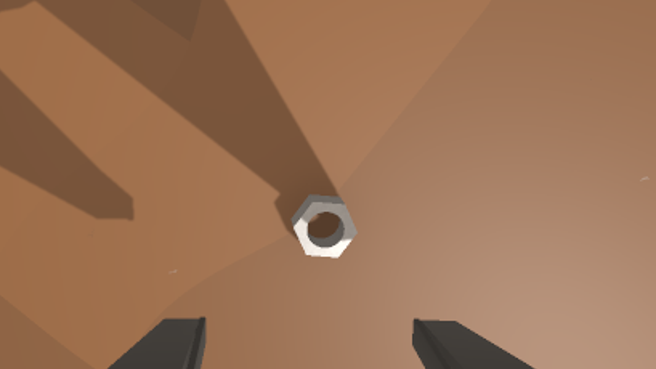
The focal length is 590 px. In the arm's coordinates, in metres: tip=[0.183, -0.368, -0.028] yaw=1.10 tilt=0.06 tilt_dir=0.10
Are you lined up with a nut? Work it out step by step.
Nut: at (331, 241)
Going straight down, the gripper lands at: (295, 274)
Offset right in the picture ≈ 0.008 m
Offset up in the picture ≈ 0.009 m
Picture right, in the arm's axes = (cos(yaw), sin(yaw)) = (cos(1.10), sin(1.10)) = (0.454, 0.891)
Picture up, in the arm's axes = (-sin(yaw), cos(yaw)) = (-0.891, 0.454)
Move = offset right × picture right + offset up × picture up = 0.008 × (0.454, 0.891) + 0.009 × (-0.891, 0.454) = (-0.004, 0.011) m
Goal = tip + move = (0.183, -0.368) + (-0.004, 0.011) = (0.179, -0.357) m
Length of the move = √((-0.004)² + 0.011²) = 0.012 m
Lined up (within 0.02 m)? 0.012 < 0.02, so yes
